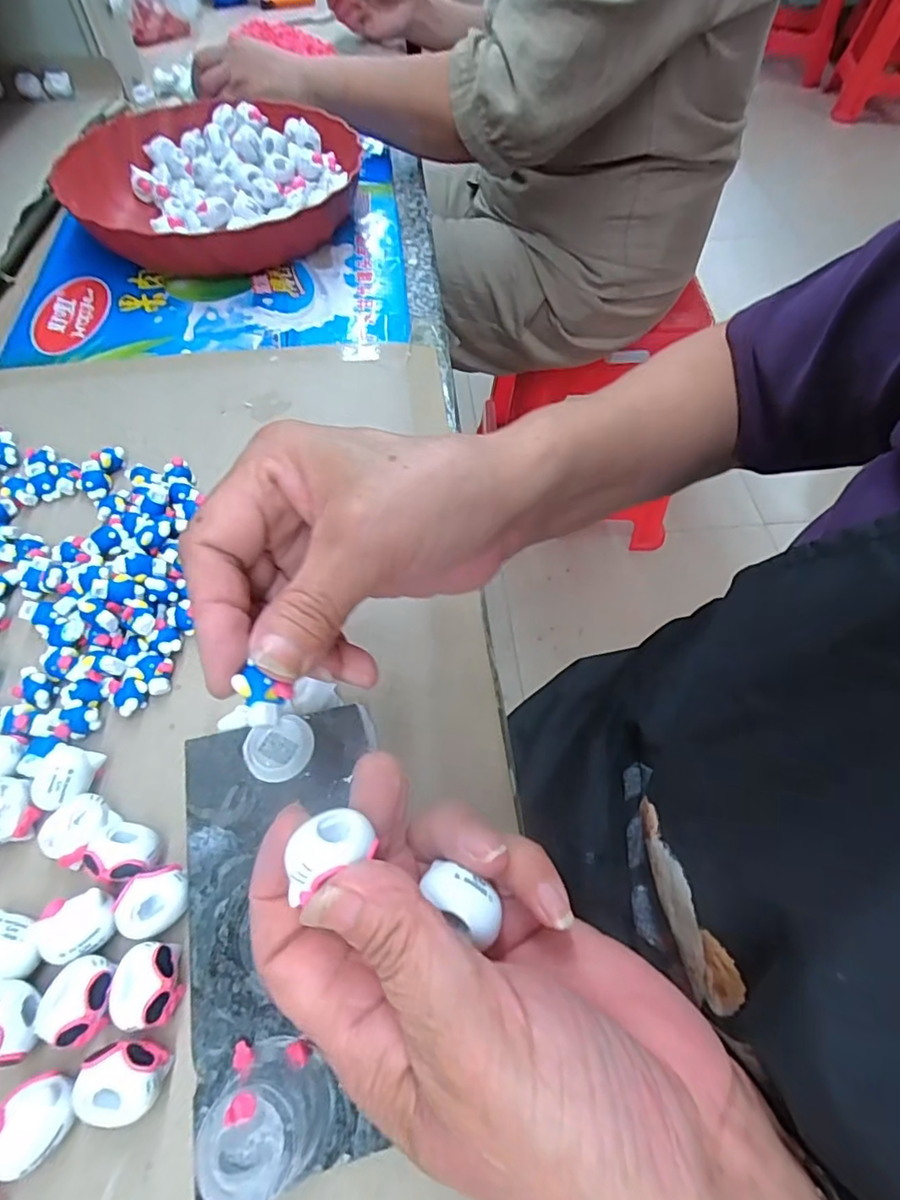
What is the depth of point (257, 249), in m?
0.465
